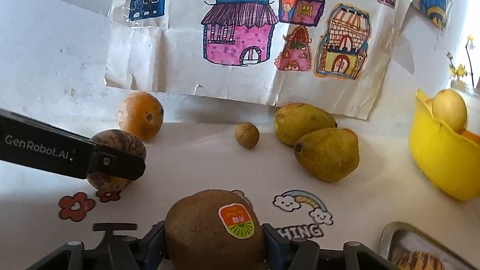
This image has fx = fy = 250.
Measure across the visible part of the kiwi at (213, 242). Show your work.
Actual span ≈ 4.8 cm
Opposite edges: (166, 248), (263, 236)
Apparent span = √((263 − 166)² + (248 − 236)²) = 98 px
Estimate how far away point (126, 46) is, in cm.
22.4
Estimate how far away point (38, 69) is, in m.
0.222
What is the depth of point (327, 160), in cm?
22.1
